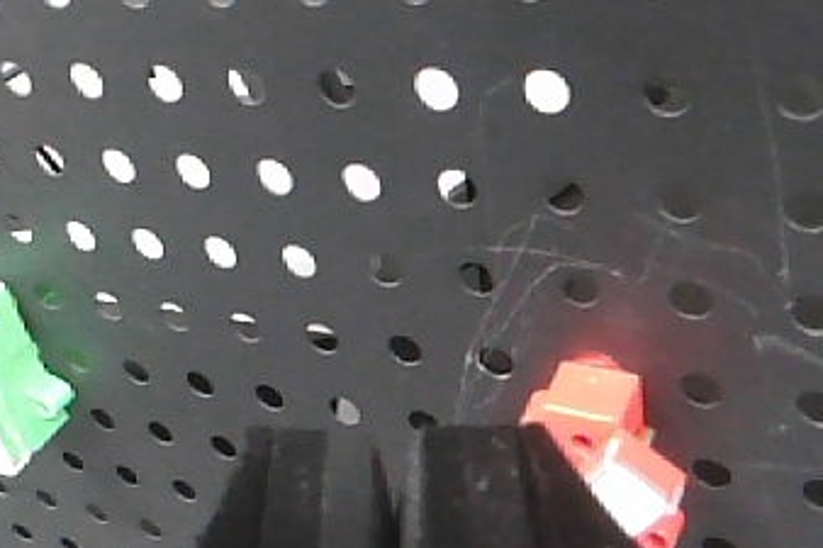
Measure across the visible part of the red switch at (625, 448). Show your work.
Physical size ~ 2.8 cm
Opposite edges: (556, 375), (680, 505)
Size in the image = sqrt((680 - 556)**2 + (505 - 375)**2) = 180 px
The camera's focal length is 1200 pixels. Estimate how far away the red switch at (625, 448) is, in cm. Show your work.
Distance from the camera = focal length * physical size / size in the image = 1200 * 2.8 / 180 = 18.7 cm
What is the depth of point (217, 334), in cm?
22.6
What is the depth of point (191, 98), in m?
0.194
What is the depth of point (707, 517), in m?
0.190
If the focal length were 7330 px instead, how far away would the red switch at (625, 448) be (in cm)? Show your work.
Distance from the camera = focal length * physical size / size in the image = 7330 * 2.8 / 180 = 114.0 cm
